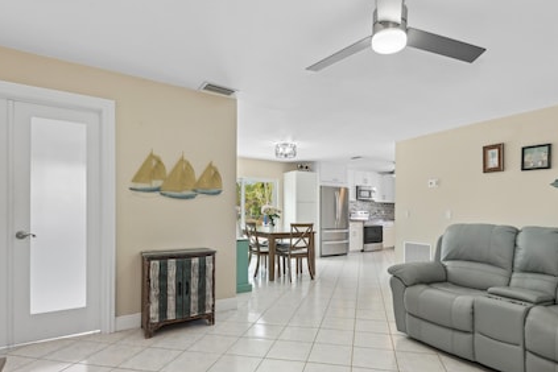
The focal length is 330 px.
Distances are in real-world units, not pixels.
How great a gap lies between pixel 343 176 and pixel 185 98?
5.64 metres

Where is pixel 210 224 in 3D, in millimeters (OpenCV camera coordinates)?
(-728, 449, 3696)

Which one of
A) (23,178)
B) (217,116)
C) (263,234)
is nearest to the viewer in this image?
(23,178)

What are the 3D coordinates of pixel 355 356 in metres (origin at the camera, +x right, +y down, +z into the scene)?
(0.60, 1.34, 2.41)

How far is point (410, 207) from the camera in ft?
17.1

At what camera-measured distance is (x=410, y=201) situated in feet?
17.2

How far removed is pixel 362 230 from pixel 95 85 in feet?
23.8

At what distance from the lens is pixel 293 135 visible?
5.47 m

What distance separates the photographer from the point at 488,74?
2.94 m

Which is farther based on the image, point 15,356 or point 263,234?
point 263,234

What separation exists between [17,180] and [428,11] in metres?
3.32

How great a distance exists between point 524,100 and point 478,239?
6.06 feet

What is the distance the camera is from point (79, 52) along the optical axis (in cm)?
297

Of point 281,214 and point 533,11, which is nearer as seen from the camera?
point 533,11

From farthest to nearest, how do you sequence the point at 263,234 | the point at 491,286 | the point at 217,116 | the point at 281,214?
the point at 281,214 → the point at 263,234 → the point at 217,116 → the point at 491,286

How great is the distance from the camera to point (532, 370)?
1.82 m

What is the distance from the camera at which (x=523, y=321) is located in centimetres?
192

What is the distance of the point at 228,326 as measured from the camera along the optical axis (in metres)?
3.19

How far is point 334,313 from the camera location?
352 centimetres

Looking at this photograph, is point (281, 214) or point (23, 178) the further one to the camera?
point (281, 214)

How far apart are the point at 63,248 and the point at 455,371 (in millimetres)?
3336

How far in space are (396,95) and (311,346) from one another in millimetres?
2670

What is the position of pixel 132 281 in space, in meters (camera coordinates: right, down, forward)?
(-1.38, 0.93, 3.23)
